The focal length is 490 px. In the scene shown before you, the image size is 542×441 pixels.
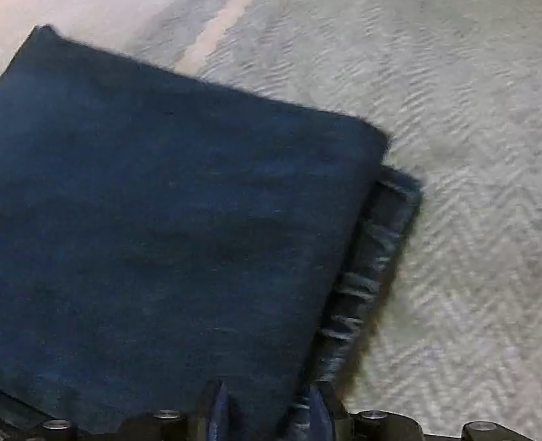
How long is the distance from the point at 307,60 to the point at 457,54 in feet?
0.345

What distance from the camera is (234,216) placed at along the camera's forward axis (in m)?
0.221

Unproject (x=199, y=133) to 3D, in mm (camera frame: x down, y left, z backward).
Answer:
(-45, 37, -258)

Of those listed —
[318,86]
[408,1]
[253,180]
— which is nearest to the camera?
[253,180]

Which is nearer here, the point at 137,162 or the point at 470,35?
the point at 137,162

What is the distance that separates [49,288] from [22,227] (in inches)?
1.83

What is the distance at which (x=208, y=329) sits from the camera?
193mm

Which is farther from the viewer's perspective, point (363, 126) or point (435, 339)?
point (363, 126)

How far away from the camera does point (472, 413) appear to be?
0.179 m

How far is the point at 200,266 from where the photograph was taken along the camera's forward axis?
211 mm

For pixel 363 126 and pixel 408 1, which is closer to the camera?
pixel 363 126

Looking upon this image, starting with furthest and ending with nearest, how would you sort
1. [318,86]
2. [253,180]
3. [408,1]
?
[408,1] > [318,86] > [253,180]

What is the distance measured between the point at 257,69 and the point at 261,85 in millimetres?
20

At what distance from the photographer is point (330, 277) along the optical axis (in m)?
0.202

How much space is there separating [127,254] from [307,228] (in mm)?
81

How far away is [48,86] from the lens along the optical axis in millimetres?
308

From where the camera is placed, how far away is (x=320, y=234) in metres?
0.211

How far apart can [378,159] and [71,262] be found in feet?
0.502

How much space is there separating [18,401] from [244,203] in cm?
13.2

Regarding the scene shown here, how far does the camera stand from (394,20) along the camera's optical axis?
356mm

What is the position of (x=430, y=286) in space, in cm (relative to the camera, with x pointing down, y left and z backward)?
(2.8, -7.1, -21.4)

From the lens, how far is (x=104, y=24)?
41.0 centimetres

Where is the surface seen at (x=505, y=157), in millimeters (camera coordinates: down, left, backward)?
(-38, -129, -257)
